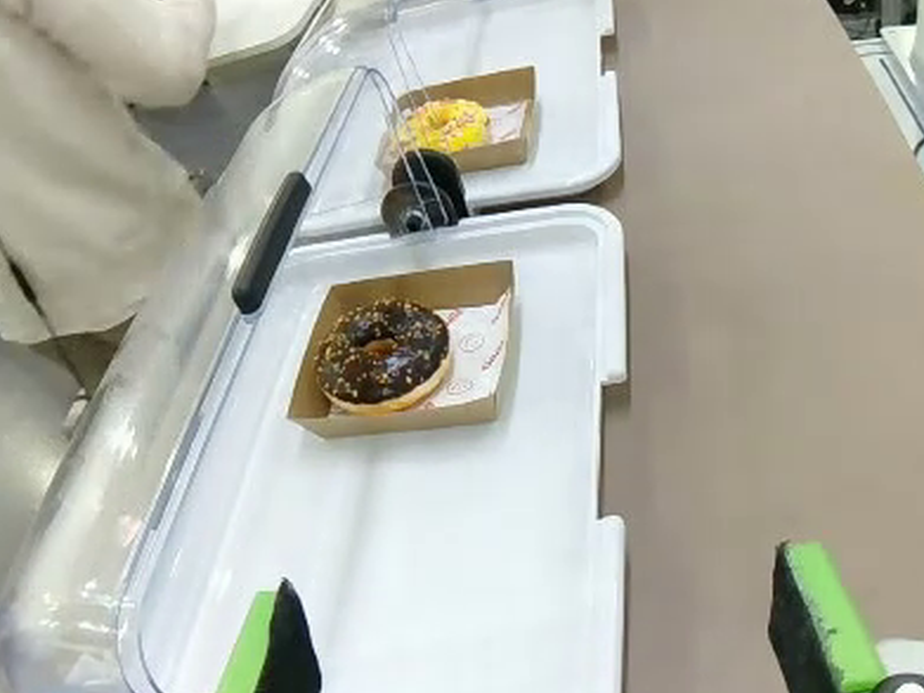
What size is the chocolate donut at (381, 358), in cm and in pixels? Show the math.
Actual size ≈ 9.1 cm
Opposite edges: (317, 355), (450, 355)
Size in pixels = 450 − 317 = 133 px
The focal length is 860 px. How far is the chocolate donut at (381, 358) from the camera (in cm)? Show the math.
Depth = focal length × actual size / size in pixels = 860 × 9.1 / 133 = 58.8 cm
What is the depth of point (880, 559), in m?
0.396
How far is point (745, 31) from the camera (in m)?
0.816
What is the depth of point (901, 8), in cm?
230.4
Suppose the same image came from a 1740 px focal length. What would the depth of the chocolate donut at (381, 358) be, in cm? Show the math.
Depth = focal length × actual size / size in pixels = 1740 × 9.1 / 133 = 119.1 cm
